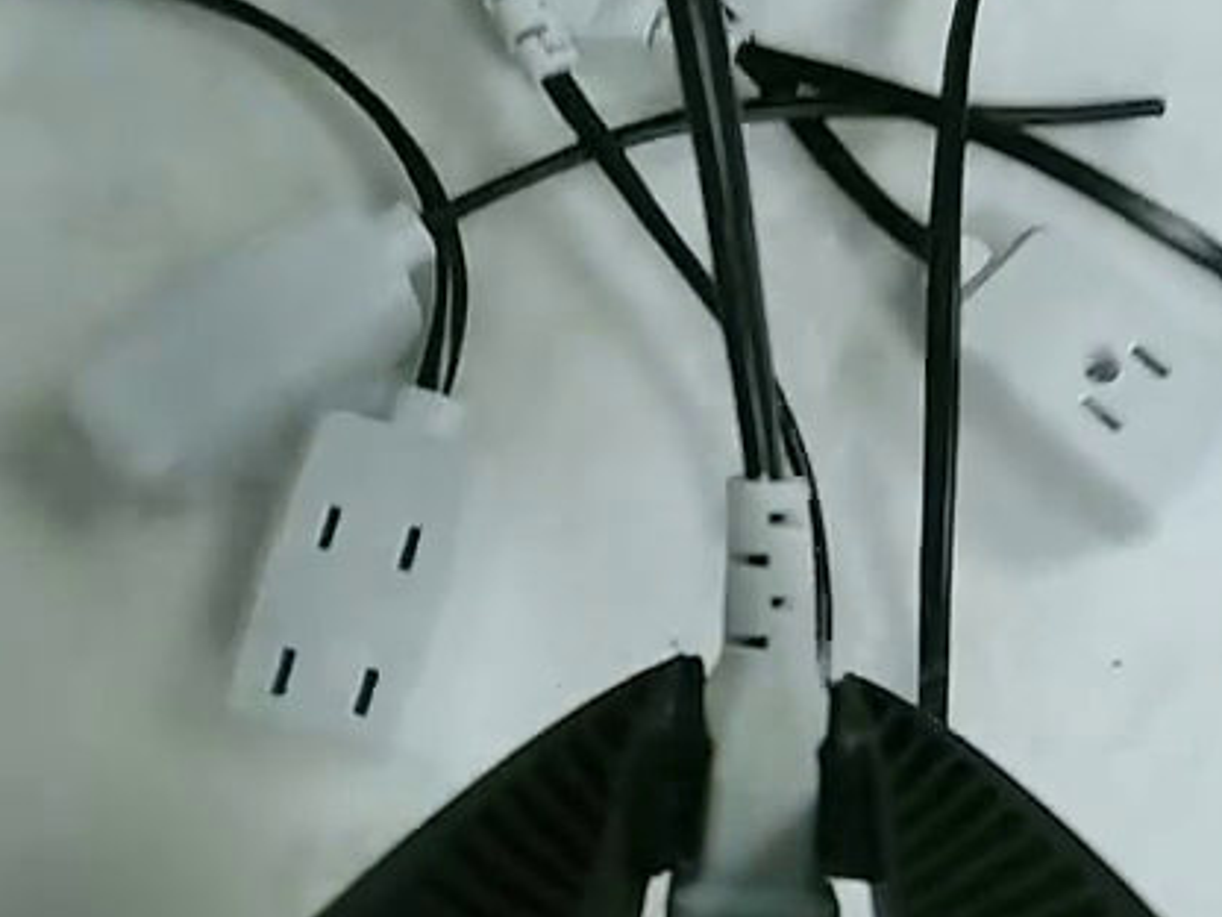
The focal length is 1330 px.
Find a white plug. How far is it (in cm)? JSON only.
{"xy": [309, 310], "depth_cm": 19.2}
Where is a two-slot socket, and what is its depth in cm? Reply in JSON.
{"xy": [1105, 368], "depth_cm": 21.0}
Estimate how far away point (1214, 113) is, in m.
0.238
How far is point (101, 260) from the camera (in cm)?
21.7
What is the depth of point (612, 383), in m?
0.222
